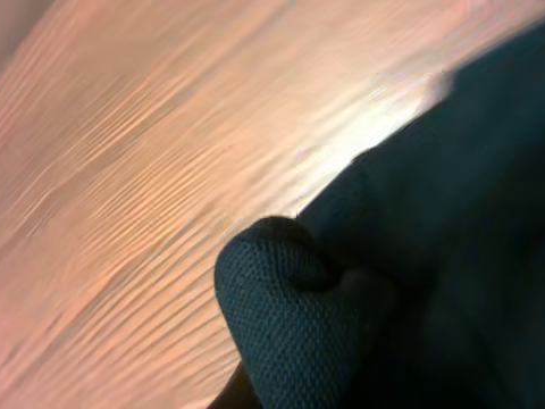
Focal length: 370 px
Input: Of the two, pixel (284, 23) and pixel (78, 177), which one is farther back?
Output: pixel (78, 177)
Input: Looking at this photo, what's the depth of pixel (183, 197) (centimetres)?
Output: 29.2
Input: In this image, which is closer: pixel (15, 118) or pixel (103, 106)?
Output: pixel (103, 106)
Input: How much farther than pixel (366, 51) is pixel (248, 175) from the camera (centimetres)?
Output: 3.6
Input: Tell me the distance between pixel (103, 106) and pixel (366, 51). In centimetres, please.
Output: 23.3
